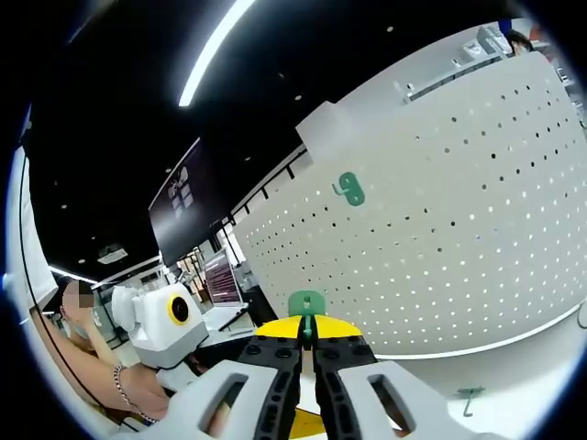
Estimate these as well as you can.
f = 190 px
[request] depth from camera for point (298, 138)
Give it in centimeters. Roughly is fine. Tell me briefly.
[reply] Point (298, 138) lies at roughly 342 centimeters from the camera.
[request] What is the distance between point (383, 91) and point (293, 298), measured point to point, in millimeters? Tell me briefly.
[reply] The estimated distance from point (293, 298) to point (383, 91) is 2858 millimeters.
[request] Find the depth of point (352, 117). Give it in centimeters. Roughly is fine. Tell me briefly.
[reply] From the lens, point (352, 117) is about 241 centimeters away.
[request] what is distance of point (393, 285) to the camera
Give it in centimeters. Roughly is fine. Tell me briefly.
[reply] The estimated depth of point (393, 285) from the camera is 24 centimeters.
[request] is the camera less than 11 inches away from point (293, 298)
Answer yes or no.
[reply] yes
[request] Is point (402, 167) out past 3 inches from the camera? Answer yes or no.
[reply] yes
